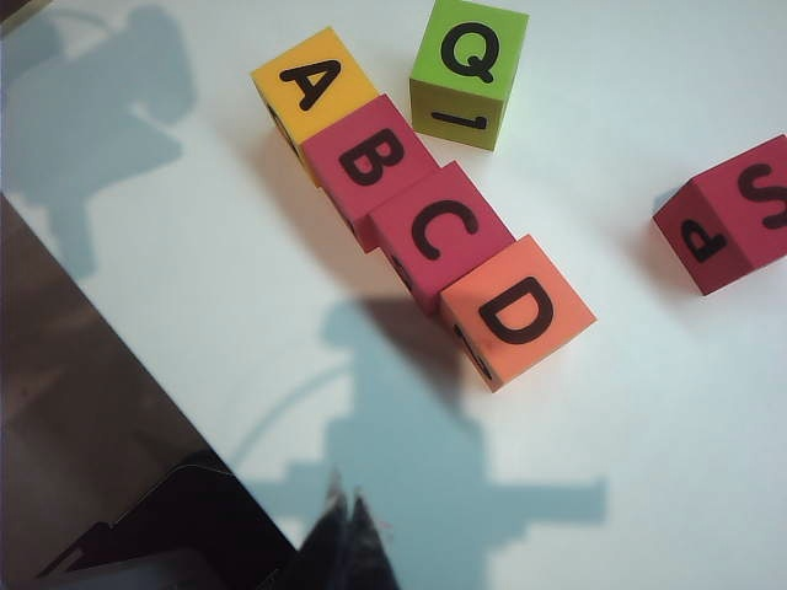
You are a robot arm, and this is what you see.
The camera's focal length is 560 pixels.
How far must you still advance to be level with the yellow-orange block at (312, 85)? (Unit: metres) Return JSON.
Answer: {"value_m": 0.234}
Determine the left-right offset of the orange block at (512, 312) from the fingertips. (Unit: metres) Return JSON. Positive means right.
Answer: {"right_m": 0.055}
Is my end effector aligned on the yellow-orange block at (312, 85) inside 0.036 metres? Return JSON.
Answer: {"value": false}
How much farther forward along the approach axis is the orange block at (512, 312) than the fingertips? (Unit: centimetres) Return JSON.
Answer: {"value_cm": 14.6}
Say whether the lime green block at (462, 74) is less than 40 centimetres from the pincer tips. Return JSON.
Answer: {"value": true}
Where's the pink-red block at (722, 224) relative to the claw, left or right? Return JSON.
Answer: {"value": "right"}
